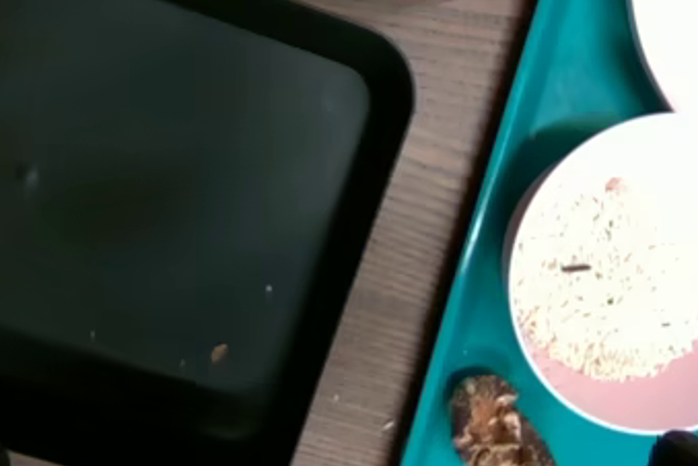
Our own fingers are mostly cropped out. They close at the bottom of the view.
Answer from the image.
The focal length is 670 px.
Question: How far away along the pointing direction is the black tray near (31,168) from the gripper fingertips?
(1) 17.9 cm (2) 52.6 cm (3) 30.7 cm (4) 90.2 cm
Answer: 1

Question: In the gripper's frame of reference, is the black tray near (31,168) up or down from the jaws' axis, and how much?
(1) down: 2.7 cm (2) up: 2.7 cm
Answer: 1

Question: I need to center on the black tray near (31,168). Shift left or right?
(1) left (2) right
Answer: 1

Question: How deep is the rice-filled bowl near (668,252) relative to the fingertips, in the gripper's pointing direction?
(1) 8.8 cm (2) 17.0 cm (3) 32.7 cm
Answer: 2

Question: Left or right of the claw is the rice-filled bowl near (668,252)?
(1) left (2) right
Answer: 2

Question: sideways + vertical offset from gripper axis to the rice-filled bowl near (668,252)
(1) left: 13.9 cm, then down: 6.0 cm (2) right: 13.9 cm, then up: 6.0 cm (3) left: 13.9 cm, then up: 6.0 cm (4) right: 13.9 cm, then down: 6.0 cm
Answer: 4

